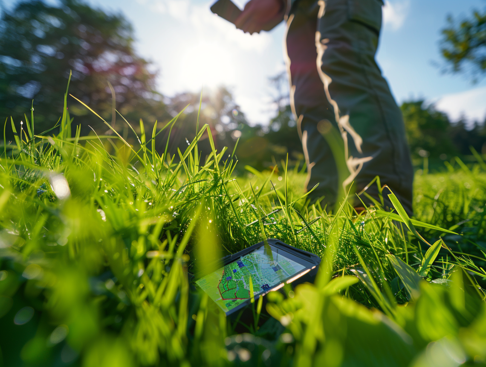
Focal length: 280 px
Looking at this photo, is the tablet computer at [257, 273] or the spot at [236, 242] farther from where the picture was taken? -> The spot at [236, 242]
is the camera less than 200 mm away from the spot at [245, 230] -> Nope
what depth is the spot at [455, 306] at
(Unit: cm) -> 19.9 cm
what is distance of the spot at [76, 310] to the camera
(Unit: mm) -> 170 mm
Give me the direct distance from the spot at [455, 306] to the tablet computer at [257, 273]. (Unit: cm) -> 18.4 cm
